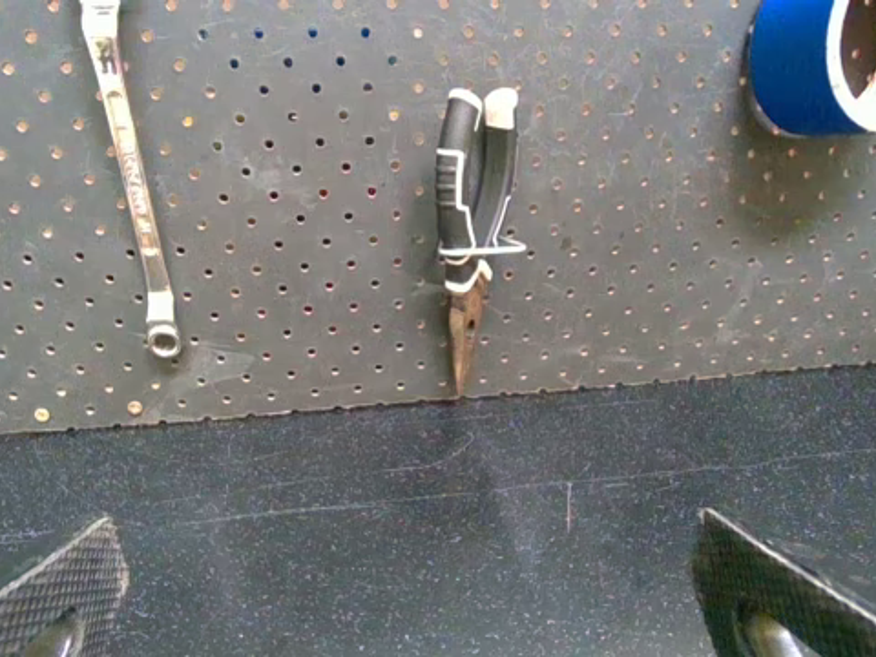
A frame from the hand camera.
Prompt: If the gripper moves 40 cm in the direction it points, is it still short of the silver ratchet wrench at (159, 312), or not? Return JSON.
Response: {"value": false}

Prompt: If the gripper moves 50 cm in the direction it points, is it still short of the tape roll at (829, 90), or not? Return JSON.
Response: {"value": false}

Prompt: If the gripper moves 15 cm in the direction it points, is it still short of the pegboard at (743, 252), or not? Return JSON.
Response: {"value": true}

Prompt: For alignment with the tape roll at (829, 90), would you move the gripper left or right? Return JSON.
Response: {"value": "right"}

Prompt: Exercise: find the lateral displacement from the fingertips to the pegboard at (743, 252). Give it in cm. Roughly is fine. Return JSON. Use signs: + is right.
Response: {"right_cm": 20}

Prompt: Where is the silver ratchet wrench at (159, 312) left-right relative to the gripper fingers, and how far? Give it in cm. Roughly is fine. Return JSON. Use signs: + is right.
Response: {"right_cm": -14}

